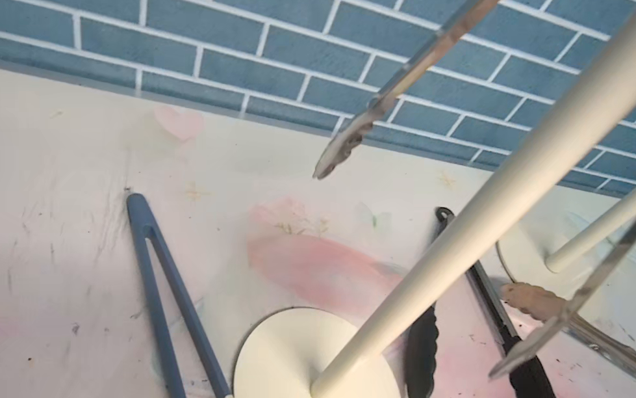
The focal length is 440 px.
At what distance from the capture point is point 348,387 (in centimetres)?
33.9

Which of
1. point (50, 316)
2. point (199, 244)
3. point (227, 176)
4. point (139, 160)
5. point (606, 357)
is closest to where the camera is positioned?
point (50, 316)

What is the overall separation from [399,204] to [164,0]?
31.5 centimetres

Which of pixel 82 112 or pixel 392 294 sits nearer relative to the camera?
pixel 392 294

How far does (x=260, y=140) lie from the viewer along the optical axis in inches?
19.15

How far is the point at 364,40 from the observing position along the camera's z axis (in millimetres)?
504

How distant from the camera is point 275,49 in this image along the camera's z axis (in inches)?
19.51

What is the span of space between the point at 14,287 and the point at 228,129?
0.842 feet

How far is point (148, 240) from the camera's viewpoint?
359 mm

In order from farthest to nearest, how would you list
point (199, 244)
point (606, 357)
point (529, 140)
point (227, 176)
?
point (606, 357) → point (227, 176) → point (199, 244) → point (529, 140)

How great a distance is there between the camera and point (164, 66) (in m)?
0.49

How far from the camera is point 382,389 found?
350mm

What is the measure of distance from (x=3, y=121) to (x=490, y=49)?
515 millimetres

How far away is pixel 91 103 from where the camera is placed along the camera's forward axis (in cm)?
42.9

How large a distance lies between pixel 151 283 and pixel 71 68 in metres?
0.28

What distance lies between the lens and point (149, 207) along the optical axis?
371 mm

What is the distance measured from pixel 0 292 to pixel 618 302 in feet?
2.14

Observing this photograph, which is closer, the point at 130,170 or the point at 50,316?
the point at 50,316

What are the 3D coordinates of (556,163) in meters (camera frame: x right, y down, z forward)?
(0.083, -0.010, 0.166)

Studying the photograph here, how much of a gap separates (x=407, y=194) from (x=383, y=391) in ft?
0.77

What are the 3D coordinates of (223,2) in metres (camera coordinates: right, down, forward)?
(-0.098, -0.179, 0.452)

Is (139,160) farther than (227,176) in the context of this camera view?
No

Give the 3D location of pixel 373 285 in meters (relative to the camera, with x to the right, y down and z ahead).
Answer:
(0.051, 0.081, 0.420)
